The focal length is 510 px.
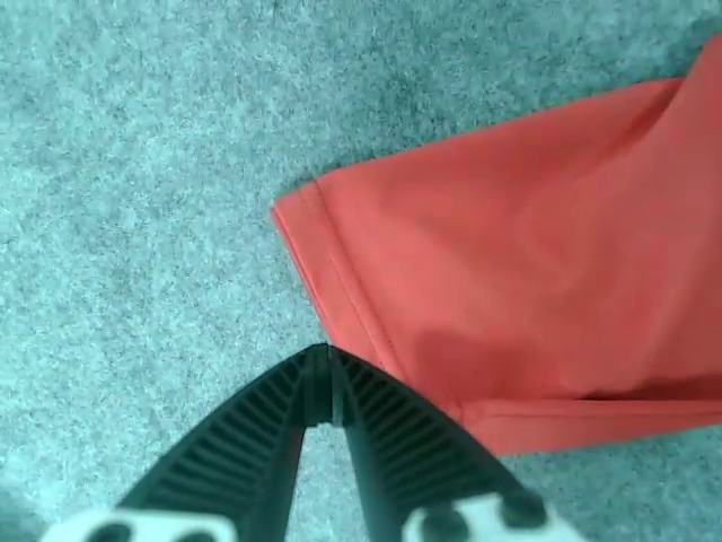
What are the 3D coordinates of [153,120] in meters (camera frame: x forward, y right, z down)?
(0.192, -0.077, -0.057)

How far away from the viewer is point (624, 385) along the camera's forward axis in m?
0.204

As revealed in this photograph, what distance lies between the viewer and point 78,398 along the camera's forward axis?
221 mm

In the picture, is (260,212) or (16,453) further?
(16,453)

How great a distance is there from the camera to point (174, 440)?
224 mm

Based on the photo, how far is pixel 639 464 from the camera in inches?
8.60

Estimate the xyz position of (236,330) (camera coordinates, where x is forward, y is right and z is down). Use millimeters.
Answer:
(211, -51, 24)

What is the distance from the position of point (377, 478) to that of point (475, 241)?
0.408 feet

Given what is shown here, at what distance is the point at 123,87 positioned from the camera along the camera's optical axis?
0.623 feet

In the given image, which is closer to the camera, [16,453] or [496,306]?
[496,306]

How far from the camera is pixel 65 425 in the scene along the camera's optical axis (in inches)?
8.83

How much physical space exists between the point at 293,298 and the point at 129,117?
9.2cm

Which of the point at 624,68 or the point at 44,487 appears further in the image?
the point at 44,487

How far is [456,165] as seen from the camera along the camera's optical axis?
188 mm

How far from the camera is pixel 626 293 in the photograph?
7.79 inches

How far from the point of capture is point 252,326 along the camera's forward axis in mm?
210

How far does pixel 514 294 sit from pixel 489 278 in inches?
0.48

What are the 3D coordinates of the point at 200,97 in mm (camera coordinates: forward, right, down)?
(190, -59, -65)

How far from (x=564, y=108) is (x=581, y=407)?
0.115 m

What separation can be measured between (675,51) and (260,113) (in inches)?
5.89

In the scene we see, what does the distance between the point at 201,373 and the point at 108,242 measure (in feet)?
0.213
